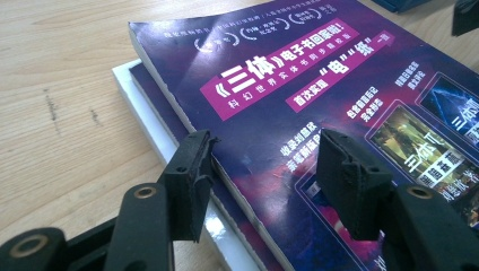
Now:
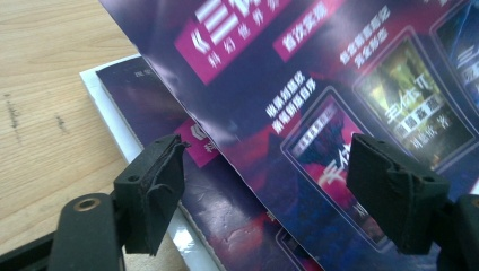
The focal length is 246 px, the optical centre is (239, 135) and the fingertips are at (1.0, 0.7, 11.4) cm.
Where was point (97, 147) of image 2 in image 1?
[128, 139]
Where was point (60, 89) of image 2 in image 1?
[92, 85]
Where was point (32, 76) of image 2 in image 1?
[67, 72]
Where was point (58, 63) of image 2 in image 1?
[90, 60]
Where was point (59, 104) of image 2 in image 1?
[92, 98]
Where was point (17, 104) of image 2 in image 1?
[55, 98]
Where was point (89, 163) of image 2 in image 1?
[122, 153]
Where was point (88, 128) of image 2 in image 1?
[119, 121]
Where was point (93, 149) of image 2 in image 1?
[124, 141]
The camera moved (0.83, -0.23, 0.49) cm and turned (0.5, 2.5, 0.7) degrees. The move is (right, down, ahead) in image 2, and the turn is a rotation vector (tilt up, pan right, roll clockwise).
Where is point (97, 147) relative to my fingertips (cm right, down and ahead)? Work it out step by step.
Match in image 1: (128, 139)
Lens distortion: small
Corrected for the turn = (128, 139) rotated by (-0.5, -2.5, -0.7) degrees = (115, 143)
Parallax in x = 115 - 97 = 18 px
Pixels from centre = 115 - 239 = -124 px
Depth = (focal length * move right - pixels from centre * move ahead) / parallax = (246 * 0.83 - (-124) * 0.49) / 18 = (204.18 - (-60.76)) / 18 = 264.94 / 18 = 14.7 cm
Right of the camera = (x - centre x) * depth / focal length = (97 - 239) * 14.7 / 246 = -8.5 cm
Down from the camera = (y - centre y) * depth / focal length = (147 - 135) * 14.7 / 246 = 0.7 cm
Offset = (right, down, depth) - fingertips = (-8.5, 0.7, 14.7) - (1.0, 0.7, 11.4) = (-9.5, 0.0, 3.3) cm
Is that point where the fingertips would close? no
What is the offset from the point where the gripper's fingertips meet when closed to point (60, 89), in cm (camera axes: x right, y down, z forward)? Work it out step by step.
Match in image 1: (92, 85)
Lens distortion: small
Corrected for the turn = (92, 85) rotated by (-0.5, -2.5, -0.7) degrees = (77, 88)
Parallax in x = 77 - 60 = 17 px
Pixels from centre = 77 - 239 = -162 px
Depth = (focal length * move right - pixels from centre * move ahead) / parallax = (246 * 0.83 - (-162) * 0.49) / 17 = (204.18 - (-79.38)) / 17 = 283.56 / 17 = 16.7 cm
Right of the camera: about -12.4 cm
Down from the camera: about -3.1 cm
Offset = (right, down, depth) - fingertips = (-12.4, -3.1, 16.7) - (1.0, 0.7, 11.4) = (-13.4, -3.8, 5.3) cm
Is that point where the fingertips would close? no
